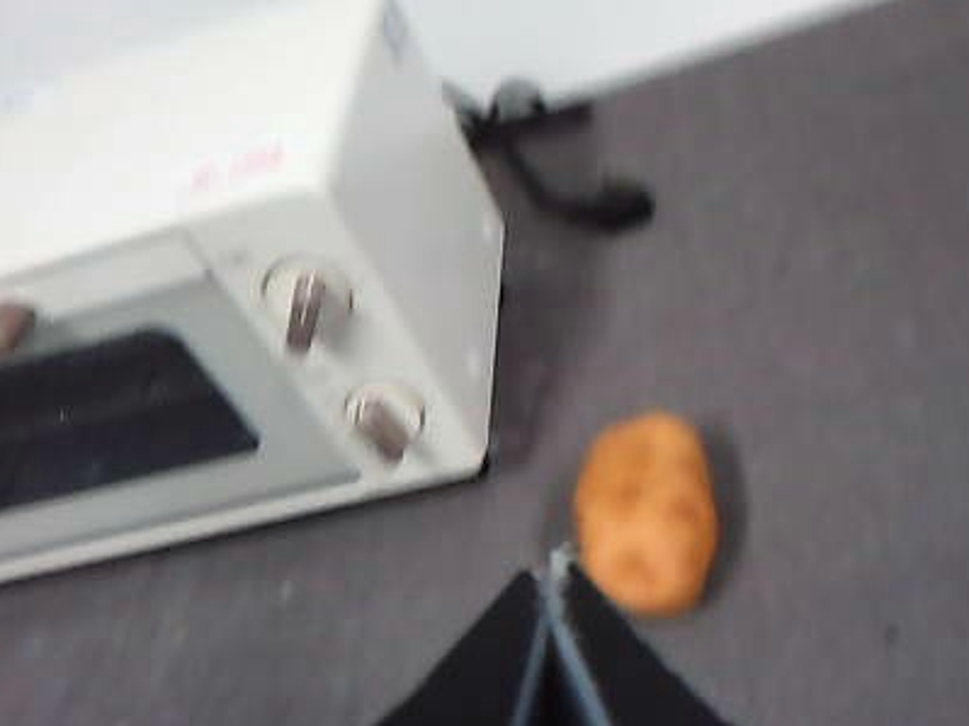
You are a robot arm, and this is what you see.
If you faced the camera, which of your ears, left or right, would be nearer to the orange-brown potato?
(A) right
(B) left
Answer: B
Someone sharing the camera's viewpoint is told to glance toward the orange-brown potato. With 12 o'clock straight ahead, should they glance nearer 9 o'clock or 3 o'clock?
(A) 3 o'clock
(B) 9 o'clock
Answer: A
